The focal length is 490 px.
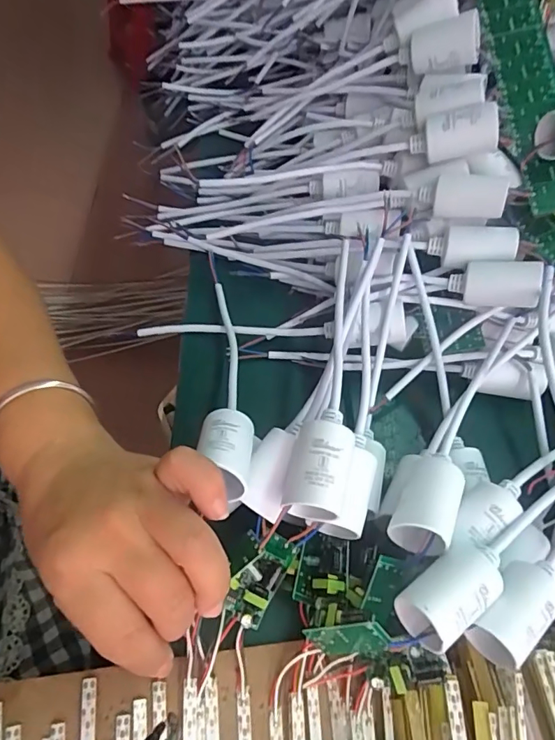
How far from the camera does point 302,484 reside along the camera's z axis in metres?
0.218

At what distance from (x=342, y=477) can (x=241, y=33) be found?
49.2cm

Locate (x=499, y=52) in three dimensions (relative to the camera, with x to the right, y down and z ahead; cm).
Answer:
(15.5, -22.0, 35.8)

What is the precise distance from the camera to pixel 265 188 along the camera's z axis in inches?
16.18

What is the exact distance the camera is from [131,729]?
0.210 metres

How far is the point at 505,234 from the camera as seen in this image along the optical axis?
31.6 cm

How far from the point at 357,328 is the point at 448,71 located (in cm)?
20.1

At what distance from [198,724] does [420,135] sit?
362 millimetres

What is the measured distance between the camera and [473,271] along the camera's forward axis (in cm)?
31.2

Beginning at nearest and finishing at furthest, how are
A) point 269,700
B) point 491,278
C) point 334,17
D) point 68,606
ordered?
point 68,606 < point 269,700 < point 491,278 < point 334,17

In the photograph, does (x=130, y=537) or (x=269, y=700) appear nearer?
(x=130, y=537)

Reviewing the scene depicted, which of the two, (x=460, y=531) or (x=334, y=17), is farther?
(x=334, y=17)

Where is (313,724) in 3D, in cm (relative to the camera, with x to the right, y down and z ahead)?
(1.7, 16.6, 21.8)

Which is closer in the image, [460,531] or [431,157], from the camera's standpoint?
[460,531]

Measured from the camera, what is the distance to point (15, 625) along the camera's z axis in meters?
0.289

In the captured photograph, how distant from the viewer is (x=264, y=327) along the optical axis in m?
0.344

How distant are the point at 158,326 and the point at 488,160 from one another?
1011 millimetres

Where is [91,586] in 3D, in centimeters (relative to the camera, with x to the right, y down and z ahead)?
(-7.6, 8.8, 19.3)

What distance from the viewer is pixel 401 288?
335 millimetres

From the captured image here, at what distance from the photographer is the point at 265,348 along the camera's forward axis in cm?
34.5

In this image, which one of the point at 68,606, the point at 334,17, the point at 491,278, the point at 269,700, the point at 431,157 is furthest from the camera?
the point at 334,17

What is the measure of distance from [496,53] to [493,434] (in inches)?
10.46

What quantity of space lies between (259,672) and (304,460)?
0.354 ft
